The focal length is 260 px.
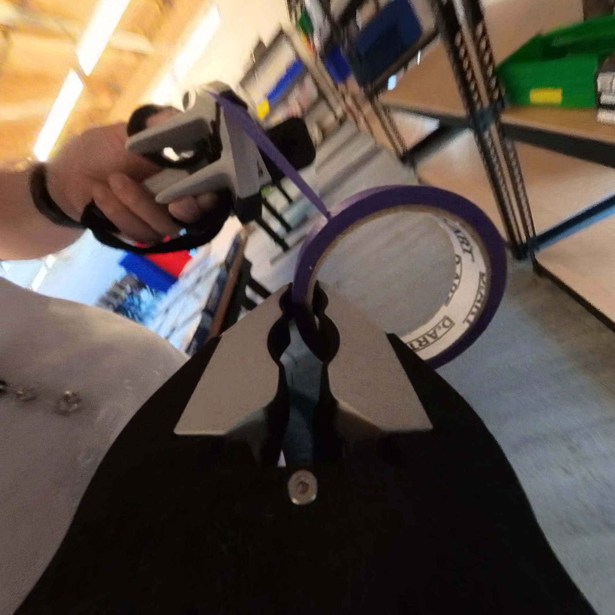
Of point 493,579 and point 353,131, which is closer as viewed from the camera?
point 493,579

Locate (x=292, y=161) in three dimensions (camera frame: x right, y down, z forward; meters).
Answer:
(-0.014, -0.137, 0.242)

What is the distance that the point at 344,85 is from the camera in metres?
3.73

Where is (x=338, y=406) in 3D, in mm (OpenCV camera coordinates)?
(8, 27, 70)

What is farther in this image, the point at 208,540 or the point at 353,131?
the point at 353,131

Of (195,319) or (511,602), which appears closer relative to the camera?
(511,602)

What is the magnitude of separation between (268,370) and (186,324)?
1.13 m

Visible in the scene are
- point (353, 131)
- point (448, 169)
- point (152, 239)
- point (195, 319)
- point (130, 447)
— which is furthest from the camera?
point (353, 131)

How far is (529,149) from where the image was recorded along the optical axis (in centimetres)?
133.1

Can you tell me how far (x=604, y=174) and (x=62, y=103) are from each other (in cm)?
432.8

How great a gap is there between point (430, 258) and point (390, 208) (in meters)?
1.55

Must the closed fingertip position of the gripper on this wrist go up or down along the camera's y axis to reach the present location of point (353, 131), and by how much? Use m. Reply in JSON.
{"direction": "up", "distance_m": 2.991}

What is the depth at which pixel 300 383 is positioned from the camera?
155.6 cm

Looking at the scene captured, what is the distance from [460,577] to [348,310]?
80 millimetres

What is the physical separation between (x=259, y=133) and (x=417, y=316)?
1.32 metres

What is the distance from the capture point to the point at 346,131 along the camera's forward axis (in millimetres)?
4717

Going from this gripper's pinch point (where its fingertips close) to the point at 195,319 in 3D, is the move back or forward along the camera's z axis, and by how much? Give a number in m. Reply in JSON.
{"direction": "forward", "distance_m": 0.892}

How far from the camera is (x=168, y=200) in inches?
5.76

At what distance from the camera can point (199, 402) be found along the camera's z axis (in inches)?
2.80

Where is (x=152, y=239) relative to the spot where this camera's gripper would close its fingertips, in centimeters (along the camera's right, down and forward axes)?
(-12.2, -4.1, 5.2)

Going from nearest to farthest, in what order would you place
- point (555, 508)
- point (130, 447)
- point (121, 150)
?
point (130, 447) < point (121, 150) < point (555, 508)

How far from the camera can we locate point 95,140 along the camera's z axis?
17.2 centimetres

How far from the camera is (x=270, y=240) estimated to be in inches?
147.78

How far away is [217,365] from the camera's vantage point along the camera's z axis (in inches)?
3.26

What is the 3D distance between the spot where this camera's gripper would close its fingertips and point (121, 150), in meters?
0.15

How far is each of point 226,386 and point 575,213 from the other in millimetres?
1450

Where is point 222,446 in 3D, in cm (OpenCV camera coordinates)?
(-2.0, 3.4, 6.2)
